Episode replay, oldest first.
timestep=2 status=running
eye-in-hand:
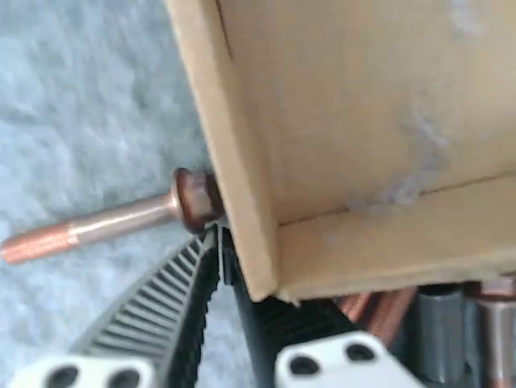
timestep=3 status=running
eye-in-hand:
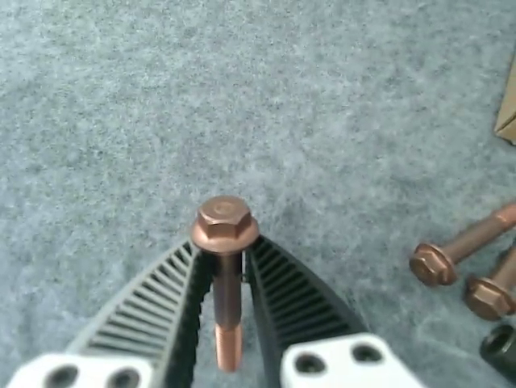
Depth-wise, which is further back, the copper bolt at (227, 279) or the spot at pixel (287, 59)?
spot at pixel (287, 59)
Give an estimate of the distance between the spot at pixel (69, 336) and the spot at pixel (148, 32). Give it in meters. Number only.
0.185
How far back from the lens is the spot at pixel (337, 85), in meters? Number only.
0.210
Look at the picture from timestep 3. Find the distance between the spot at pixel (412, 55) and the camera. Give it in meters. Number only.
0.218
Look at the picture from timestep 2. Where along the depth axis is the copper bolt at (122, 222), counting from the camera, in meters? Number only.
0.123
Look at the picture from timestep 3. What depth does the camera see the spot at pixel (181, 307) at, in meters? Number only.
0.090
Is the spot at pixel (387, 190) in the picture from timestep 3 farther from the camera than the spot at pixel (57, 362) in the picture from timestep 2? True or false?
True
